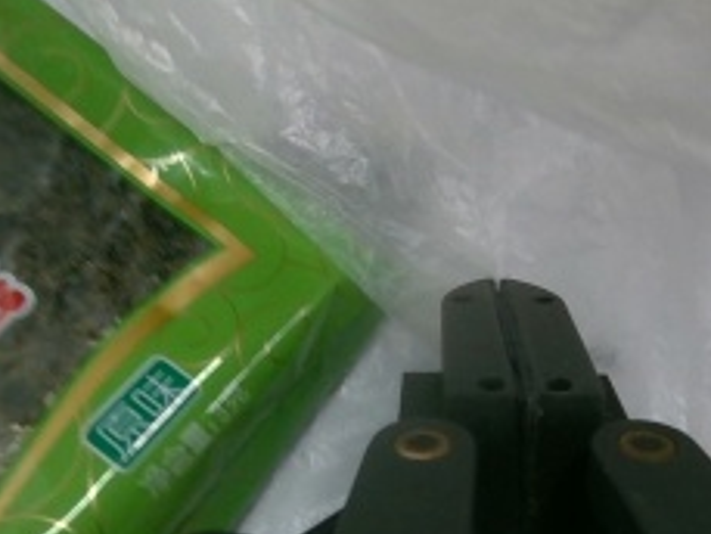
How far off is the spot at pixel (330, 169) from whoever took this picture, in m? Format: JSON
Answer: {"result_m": 0.110}
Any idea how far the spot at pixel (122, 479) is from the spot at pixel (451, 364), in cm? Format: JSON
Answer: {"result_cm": 4.1}
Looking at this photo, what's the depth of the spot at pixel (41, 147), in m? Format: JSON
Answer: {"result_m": 0.099}
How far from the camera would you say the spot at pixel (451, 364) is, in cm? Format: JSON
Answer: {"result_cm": 8.0}
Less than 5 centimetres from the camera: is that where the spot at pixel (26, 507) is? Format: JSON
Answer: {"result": false}
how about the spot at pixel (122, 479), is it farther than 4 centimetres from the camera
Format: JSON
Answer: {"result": true}
